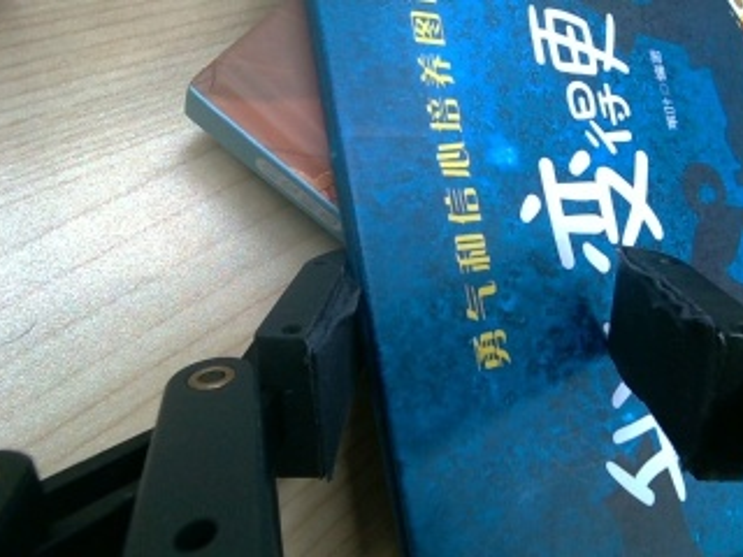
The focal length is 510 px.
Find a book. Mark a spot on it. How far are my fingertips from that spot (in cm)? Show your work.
Where the fingertips would meet: at (483, 287), depth ≈ 11.2 cm
Book: at (251, 93), depth ≈ 9.1 cm
Ahead = object depth − fingertip depth = 9.1 − 11.2 = -2.1 cm
Right of the fingertips ≈ -4.4 cm
Down from the fingertips ≈ -3.6 cm
Distance = √(ahead² + right² + down²) = √((-2.1)² + (-4.4)² + (-3.6)²) = 6.1 cm
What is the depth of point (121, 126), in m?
0.100
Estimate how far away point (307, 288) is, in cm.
7.6
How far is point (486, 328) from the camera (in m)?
0.095
